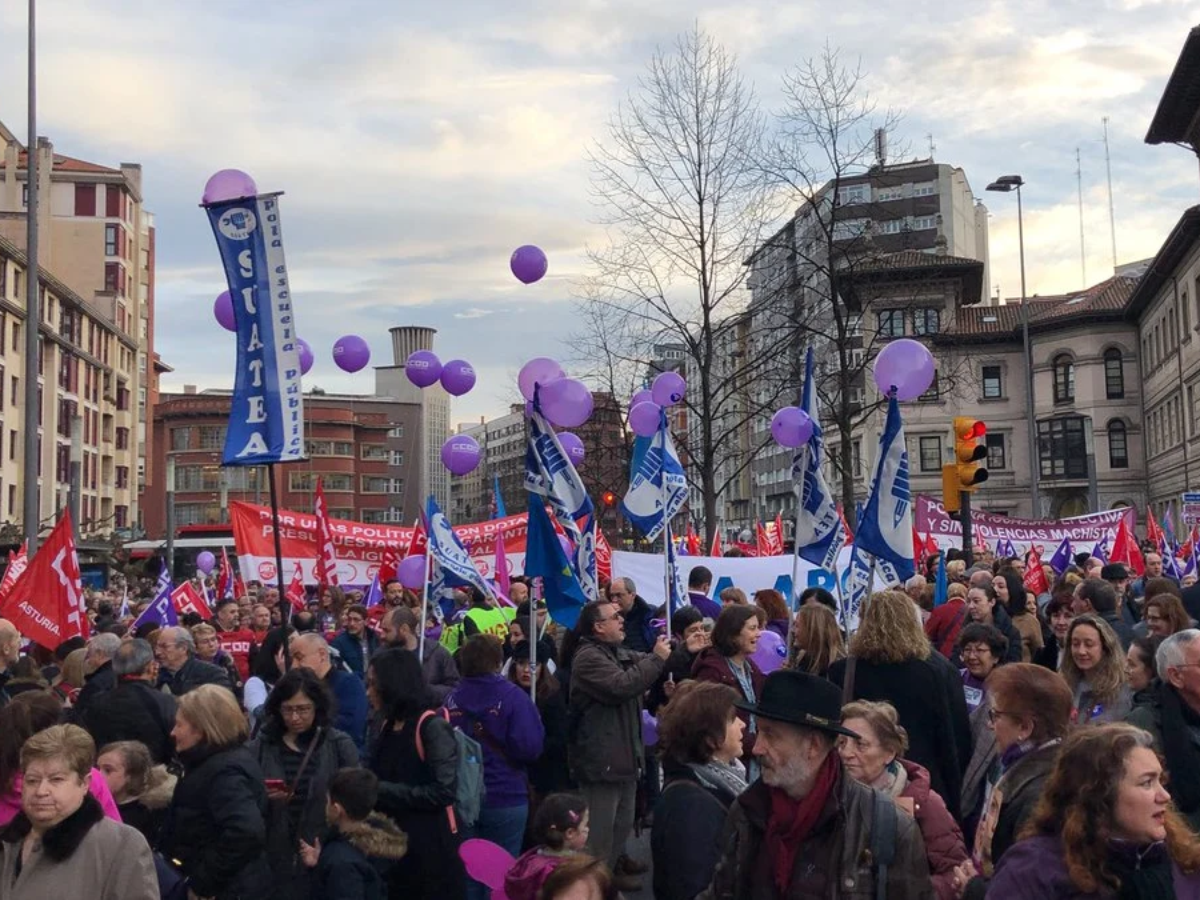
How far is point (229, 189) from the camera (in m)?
7.695
